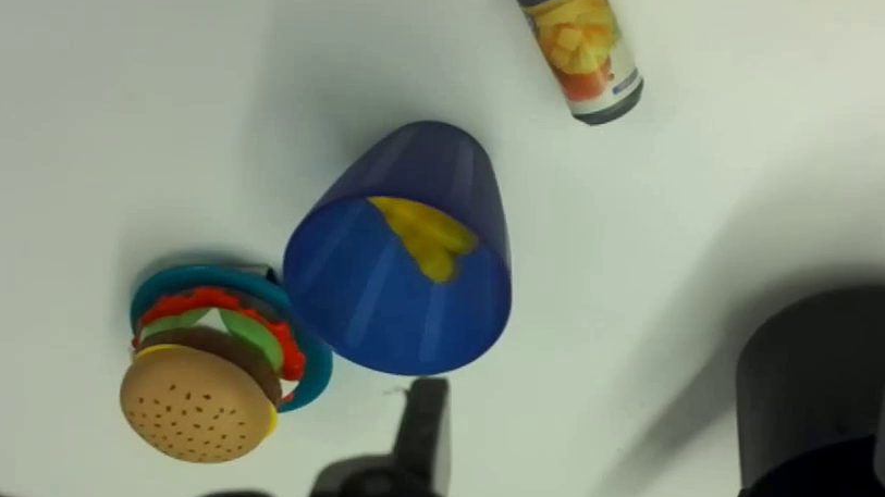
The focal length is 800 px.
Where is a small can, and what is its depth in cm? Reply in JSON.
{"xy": [563, 0], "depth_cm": 25.4}
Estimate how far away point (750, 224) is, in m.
0.330
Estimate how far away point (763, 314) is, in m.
0.359
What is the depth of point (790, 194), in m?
0.320
